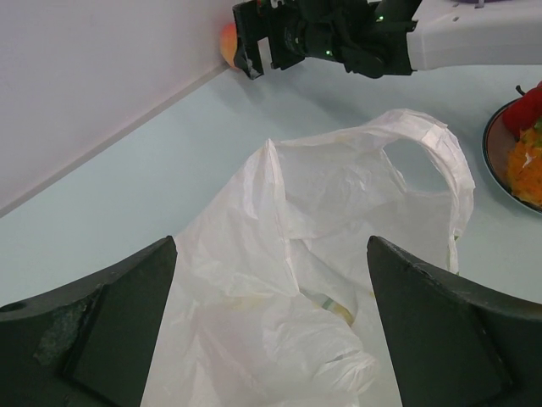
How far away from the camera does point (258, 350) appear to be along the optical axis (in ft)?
1.095

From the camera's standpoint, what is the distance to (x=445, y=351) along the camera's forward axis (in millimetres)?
83

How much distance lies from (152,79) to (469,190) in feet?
1.805

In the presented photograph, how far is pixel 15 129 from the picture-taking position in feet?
1.678

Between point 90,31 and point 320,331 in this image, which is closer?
point 320,331

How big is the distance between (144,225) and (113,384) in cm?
46.5

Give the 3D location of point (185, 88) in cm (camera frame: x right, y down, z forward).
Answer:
(-17.1, -22.8, 64.1)

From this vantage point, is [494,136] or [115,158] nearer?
[494,136]

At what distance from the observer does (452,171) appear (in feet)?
0.707

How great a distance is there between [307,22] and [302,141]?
208mm

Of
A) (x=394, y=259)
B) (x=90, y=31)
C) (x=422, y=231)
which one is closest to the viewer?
(x=394, y=259)

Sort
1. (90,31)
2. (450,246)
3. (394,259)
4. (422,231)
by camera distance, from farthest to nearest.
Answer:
(90,31) > (422,231) > (450,246) > (394,259)

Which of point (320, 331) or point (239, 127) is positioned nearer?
point (320, 331)

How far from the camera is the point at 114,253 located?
20.43 inches

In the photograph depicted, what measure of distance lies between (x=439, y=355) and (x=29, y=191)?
719 mm

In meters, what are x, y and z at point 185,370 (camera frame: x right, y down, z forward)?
(-0.091, 0.168, 0.337)

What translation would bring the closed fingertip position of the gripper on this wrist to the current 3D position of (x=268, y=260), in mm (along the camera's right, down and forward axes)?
(-4, 42, 212)

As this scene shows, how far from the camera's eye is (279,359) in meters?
0.328

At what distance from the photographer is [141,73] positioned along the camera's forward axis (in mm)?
568

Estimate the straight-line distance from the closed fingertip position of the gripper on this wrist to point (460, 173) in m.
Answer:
0.149

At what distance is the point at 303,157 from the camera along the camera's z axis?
323mm

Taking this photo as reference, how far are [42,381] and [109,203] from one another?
1.785ft

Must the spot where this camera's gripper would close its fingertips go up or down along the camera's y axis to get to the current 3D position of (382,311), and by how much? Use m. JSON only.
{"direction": "down", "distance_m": 0.024}

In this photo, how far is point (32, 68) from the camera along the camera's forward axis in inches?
18.30

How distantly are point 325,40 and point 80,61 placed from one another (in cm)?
36.7

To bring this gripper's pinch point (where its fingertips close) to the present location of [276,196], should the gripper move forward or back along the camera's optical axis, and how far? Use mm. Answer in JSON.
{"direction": "forward", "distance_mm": 176}

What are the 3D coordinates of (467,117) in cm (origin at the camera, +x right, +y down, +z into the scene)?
(29.9, -13.7, 50.8)
